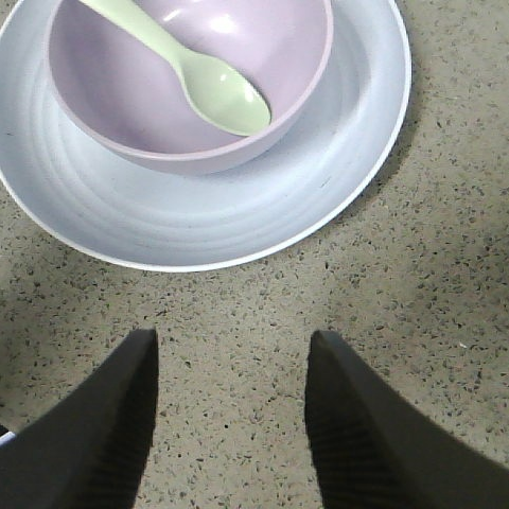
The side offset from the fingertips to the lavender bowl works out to 0.059 metres to the left.
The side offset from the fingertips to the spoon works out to 0.005 metres to the left.
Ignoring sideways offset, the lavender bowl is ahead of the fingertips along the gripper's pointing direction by 0.184 metres.
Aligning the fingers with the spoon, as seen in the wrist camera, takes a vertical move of 0.040 metres up.
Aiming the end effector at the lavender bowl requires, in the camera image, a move up.
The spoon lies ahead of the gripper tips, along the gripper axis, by 0.189 metres.
